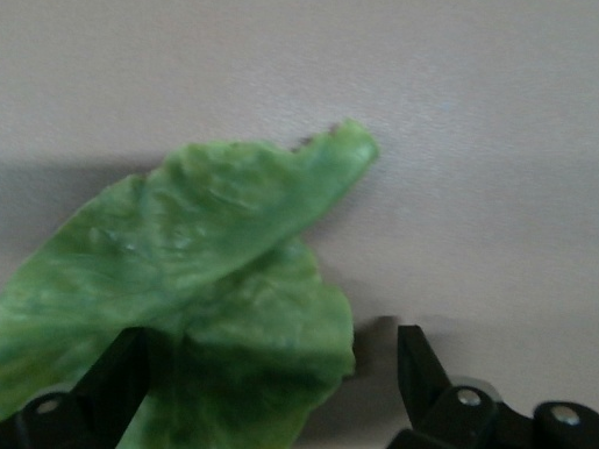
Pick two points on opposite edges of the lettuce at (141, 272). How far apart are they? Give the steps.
Real span ≈ 9.9 cm
Edges: (26, 260), (344, 295)
Span in the image = √((344 - 26)² + (295 - 260)²) = 320 px
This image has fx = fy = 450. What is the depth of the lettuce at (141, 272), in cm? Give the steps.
Depth = focal length · real span / span in the image = 450 · 9.9 / 320 = 13.9 cm
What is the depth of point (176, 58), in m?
0.150
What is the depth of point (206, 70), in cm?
15.1
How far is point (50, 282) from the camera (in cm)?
13.5
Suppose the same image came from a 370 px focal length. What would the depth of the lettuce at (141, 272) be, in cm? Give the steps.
Depth = focal length · real span / span in the image = 370 · 9.9 / 320 = 11.4 cm
